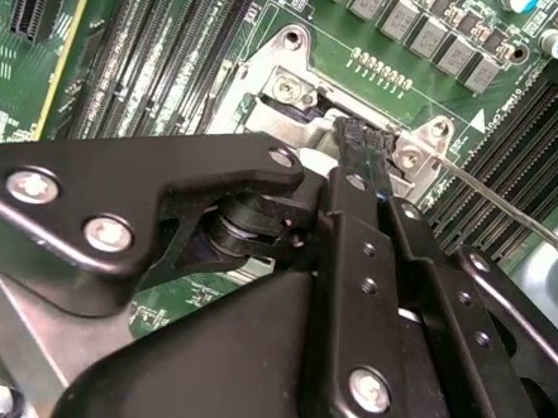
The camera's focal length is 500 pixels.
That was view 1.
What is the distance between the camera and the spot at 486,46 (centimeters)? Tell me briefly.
About 14.8 cm from the camera.
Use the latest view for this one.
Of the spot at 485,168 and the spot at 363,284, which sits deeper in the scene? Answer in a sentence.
The farther one is the spot at 485,168.
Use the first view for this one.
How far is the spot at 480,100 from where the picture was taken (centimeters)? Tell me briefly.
Close to 15.8 cm.
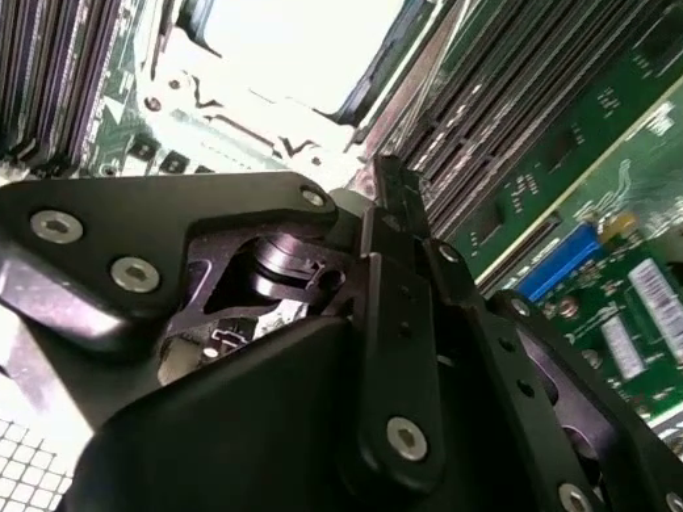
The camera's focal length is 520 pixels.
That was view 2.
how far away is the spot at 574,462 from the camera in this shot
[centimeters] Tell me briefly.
About 7.9 cm from the camera.
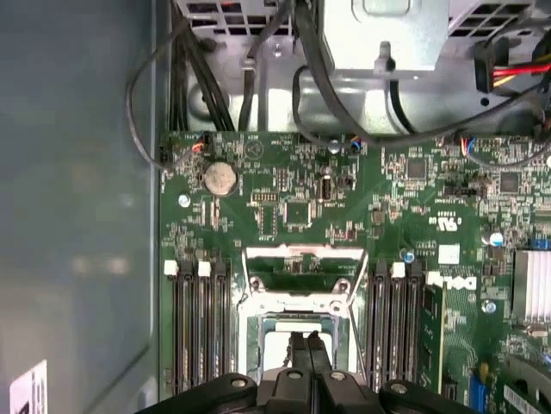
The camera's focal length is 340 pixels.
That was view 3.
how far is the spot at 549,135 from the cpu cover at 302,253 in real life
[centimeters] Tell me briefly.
approx 16.5 cm
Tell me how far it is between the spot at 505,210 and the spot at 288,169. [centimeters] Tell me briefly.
Close to 13.9 cm.
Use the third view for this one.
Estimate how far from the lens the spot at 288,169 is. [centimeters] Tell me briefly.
About 21.6 cm from the camera.
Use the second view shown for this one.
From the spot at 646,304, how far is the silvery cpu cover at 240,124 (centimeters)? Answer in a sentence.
I'd say 12.6 cm.
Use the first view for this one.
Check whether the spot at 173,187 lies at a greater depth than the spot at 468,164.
no
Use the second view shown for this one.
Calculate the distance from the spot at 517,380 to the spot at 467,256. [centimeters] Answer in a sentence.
I'd say 7.5 cm.
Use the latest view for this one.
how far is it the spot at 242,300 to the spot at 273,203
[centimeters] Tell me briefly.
About 6.5 cm apart.
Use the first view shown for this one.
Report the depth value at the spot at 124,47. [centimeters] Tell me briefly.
Around 15.2 cm.
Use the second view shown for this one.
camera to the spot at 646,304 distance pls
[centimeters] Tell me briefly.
Close to 14.1 cm.
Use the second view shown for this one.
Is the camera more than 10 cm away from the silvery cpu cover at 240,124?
yes
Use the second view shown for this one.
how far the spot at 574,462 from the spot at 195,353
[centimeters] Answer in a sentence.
That's roughly 17.4 cm.
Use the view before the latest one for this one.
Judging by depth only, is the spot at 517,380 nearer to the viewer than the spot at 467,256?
yes
